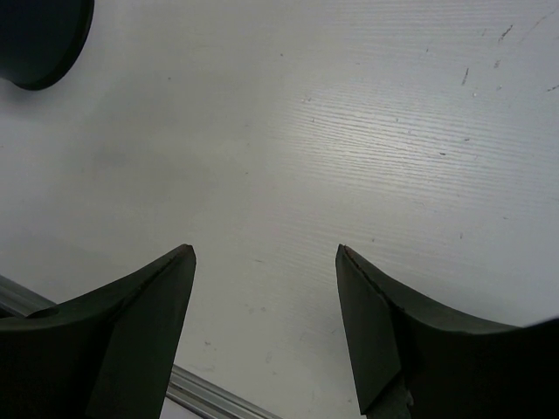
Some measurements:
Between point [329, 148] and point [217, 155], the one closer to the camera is point [329, 148].
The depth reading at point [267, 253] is 367 mm.
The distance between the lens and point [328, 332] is 341 mm.
